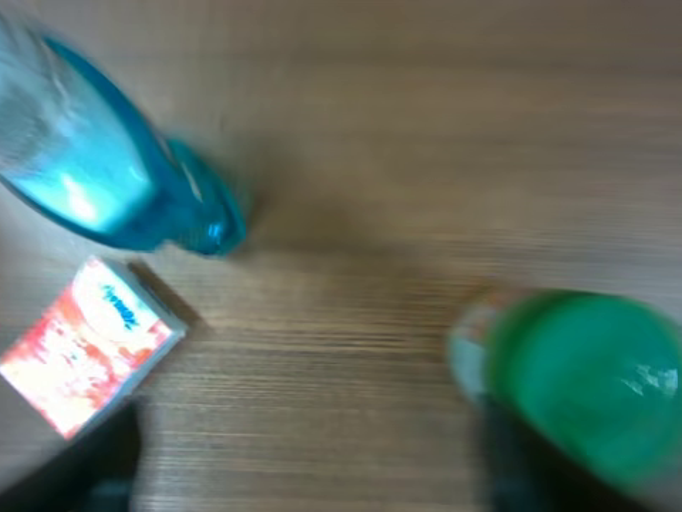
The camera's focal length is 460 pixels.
How far is the spot at 237,357 from me, looking through this camera?
(A) 11.4 centimetres
(B) 23.7 centimetres
=> (B)
From the camera's point of view, which is nearer: the spot at 587,121 or the spot at 172,233?
(A) the spot at 587,121
(B) the spot at 172,233
=> (B)
Checking: how far is the spot at 381,329 from my camera right now?
(A) 218.6 centimetres
(B) 24.0 centimetres
(C) 50.1 centimetres
(D) 104.6 centimetres
=> (B)
Depth estimate for the spot at 12,164, please.
(A) 5.5 centimetres
(B) 17.2 centimetres
(C) 9.7 centimetres
=> (C)
Could you work out the distance between the spot at 587,121 and the spot at 12,164?
(A) 25.4 centimetres
(B) 41.6 centimetres
=> (A)
How long would a straight line from the spot at 172,233 to the spot at 110,61 be?
(A) 8.6 centimetres
(B) 15.1 centimetres
=> (B)
